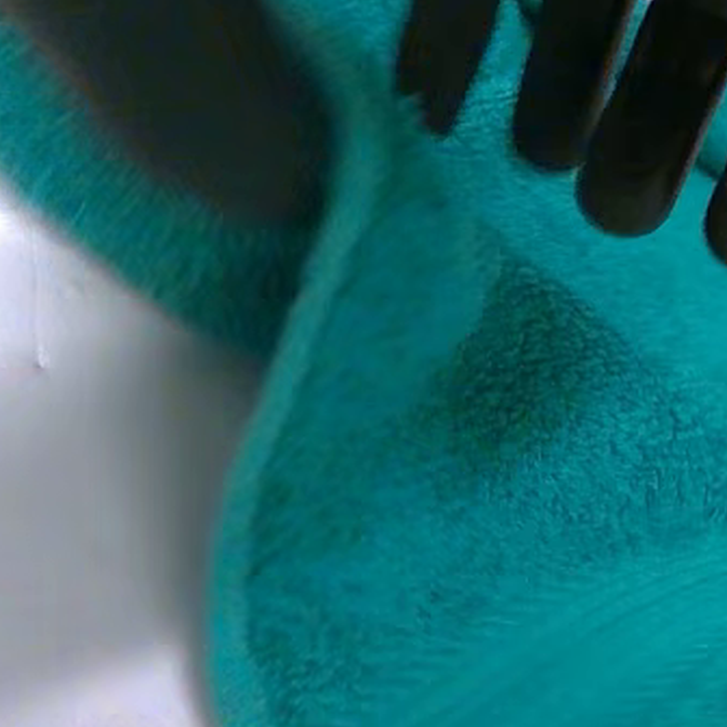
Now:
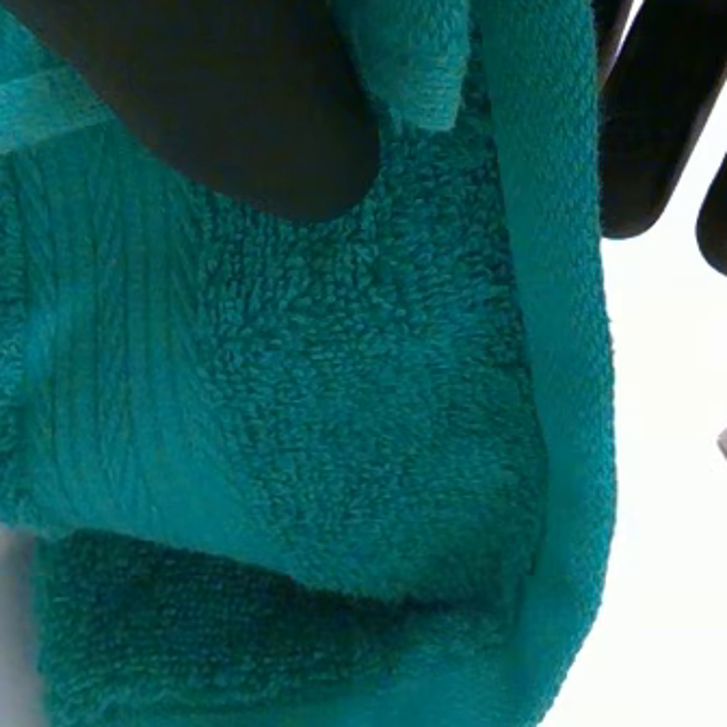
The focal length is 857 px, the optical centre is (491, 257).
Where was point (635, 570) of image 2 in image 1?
out of view
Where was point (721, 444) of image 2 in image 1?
out of view
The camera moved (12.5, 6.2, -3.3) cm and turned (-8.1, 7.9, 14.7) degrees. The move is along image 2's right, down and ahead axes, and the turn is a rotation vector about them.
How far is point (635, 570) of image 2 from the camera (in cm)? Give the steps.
Match in image 1: out of view, so can't triangulate
Depth by eye ≈ 26.6 cm
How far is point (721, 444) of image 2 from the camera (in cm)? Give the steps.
Match in image 1: out of view, so can't triangulate
Depth by eye ≈ 32.5 cm
